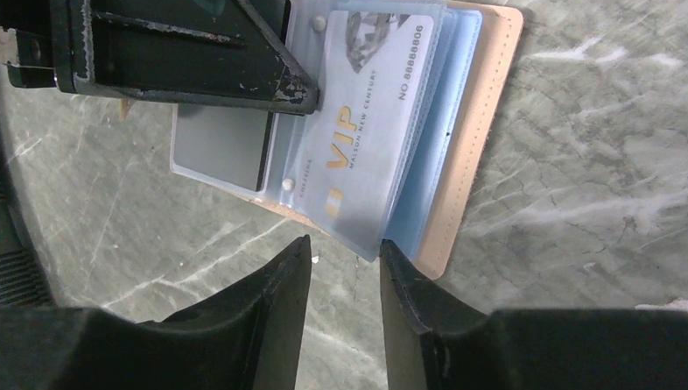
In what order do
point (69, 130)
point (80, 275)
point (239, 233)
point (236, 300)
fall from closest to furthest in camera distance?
point (236, 300), point (239, 233), point (69, 130), point (80, 275)

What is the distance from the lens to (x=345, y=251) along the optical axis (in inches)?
6.99

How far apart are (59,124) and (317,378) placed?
9.54 inches

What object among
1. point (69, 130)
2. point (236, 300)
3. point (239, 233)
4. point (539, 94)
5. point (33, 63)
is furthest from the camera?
point (69, 130)

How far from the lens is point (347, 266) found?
0.178 meters

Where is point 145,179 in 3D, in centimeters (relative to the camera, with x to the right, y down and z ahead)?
(-12.0, -0.9, 23.4)

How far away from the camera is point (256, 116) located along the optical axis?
174 mm

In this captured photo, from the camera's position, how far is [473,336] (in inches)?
1.41

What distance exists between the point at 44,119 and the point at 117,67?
0.663 ft

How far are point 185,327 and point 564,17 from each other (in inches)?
5.62

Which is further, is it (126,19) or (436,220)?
(436,220)

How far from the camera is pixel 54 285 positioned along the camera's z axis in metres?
0.305

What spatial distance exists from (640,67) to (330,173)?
0.115m

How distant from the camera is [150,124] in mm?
225

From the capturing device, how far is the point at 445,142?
138mm

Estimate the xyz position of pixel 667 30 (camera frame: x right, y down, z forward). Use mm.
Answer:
(100, -51, 113)

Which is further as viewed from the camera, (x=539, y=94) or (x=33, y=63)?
(x=539, y=94)

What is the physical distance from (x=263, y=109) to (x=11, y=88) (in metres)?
0.253

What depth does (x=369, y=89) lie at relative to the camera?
14.7cm

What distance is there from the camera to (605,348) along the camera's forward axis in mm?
30

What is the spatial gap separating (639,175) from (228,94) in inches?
5.77

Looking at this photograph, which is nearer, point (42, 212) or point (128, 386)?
point (128, 386)

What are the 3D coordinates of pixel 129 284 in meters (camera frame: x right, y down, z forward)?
(-0.144, 0.060, 0.259)
